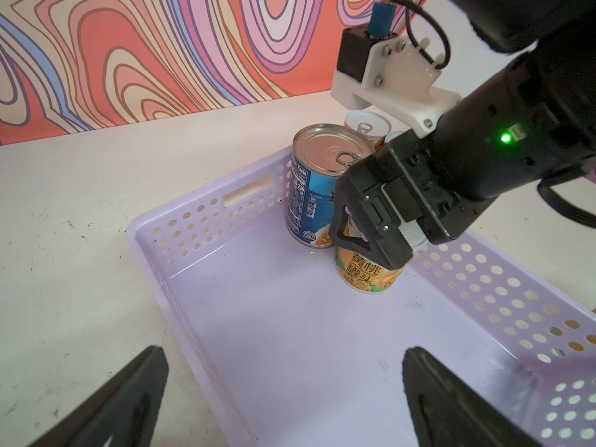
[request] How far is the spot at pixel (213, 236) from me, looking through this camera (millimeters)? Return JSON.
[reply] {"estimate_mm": 275}
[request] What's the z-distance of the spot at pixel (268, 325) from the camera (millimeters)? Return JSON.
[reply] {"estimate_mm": 250}
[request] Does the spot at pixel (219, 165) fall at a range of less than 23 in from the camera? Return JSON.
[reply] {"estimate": true}
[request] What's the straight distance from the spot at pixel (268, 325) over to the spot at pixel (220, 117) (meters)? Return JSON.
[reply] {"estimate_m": 0.394}
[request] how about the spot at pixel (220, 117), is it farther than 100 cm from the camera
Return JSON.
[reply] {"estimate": false}
